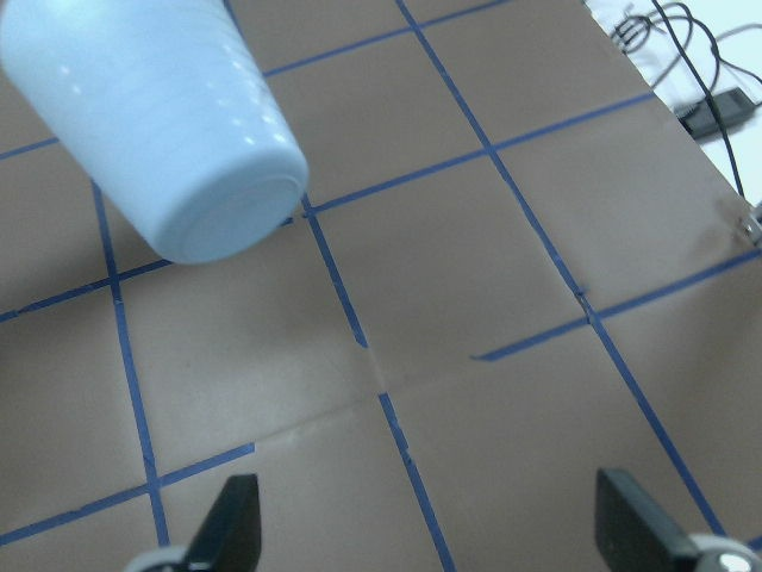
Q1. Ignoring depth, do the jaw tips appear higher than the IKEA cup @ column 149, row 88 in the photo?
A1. nope

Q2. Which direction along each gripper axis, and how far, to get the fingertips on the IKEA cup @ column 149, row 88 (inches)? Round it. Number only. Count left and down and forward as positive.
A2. 3, -5, 1

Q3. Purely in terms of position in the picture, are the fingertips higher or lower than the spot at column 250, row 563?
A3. higher

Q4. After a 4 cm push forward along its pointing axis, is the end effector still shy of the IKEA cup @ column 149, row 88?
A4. nope

